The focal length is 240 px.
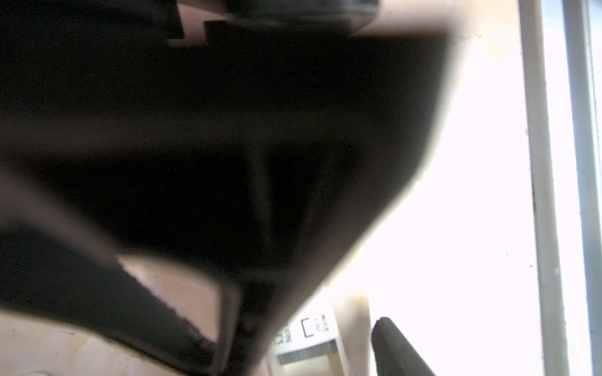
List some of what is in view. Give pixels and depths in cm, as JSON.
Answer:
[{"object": "printed white sleeve", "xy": [314, 326], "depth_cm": 10.1}, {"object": "small cardboard tray", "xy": [352, 336], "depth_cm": 10.3}, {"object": "staples", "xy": [305, 354], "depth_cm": 10.0}]

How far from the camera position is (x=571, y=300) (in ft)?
0.305

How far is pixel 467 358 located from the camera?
9.7cm

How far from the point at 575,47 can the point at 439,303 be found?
115mm

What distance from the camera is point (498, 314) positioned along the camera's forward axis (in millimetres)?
96

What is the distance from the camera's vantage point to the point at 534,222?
0.096 m

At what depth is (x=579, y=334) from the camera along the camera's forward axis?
3.64 inches

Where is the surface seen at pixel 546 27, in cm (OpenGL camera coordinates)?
(10.4, 6.3, -9.7)

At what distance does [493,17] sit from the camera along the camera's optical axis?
3.91 inches

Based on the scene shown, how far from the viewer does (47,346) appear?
0.119 m

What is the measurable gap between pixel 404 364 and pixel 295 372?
0.053m

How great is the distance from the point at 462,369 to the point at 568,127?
10.6 cm

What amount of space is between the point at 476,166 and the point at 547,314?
65 millimetres

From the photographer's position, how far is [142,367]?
0.371ft

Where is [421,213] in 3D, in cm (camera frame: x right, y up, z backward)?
(5.2, -1.0, -10.1)
